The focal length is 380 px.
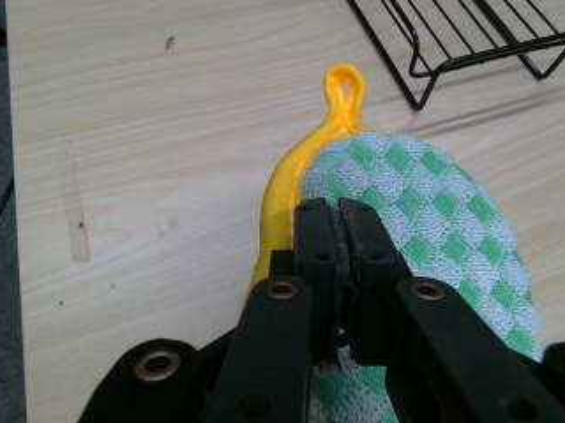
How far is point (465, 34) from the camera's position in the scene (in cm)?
29.7

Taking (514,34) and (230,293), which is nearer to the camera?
(230,293)

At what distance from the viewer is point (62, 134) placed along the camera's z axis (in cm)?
24.6

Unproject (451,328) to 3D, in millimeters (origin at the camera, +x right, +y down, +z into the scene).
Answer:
(27, 19, 61)

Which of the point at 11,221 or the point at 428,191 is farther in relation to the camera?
the point at 11,221

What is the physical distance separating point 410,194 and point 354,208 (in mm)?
33

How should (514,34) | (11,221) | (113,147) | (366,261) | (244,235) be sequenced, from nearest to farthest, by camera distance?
(366,261) < (244,235) < (113,147) < (514,34) < (11,221)

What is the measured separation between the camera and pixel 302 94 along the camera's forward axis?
0.266m

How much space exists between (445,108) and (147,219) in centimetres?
21.2

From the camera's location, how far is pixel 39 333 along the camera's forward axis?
0.194m

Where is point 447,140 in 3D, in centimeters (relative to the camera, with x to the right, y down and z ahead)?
(11.1, -4.8, 25.2)

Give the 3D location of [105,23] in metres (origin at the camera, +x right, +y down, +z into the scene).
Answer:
(-0.134, -0.142, 0.292)

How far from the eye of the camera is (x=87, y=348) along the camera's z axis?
0.192 m

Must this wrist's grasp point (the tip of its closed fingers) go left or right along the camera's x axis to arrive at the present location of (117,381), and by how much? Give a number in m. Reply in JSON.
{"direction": "left", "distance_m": 0.039}

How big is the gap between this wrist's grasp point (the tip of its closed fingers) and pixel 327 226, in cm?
1.9

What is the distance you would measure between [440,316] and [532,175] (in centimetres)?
22.8

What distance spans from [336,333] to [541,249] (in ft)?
0.644

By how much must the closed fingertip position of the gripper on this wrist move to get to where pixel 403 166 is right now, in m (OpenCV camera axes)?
(0.028, -0.022, 0.020)

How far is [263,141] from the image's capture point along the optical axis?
0.813ft

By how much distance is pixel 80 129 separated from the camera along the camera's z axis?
0.248 m

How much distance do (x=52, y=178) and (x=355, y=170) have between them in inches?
7.59

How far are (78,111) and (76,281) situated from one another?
4.57 inches

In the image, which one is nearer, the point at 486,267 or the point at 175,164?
the point at 486,267

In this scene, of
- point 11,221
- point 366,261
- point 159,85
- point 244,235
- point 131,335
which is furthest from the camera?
point 11,221

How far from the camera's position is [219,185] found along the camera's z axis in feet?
0.764

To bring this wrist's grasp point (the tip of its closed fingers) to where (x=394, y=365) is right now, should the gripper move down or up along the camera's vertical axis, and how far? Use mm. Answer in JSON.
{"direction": "down", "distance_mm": 25}

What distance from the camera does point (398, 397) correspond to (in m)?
0.074
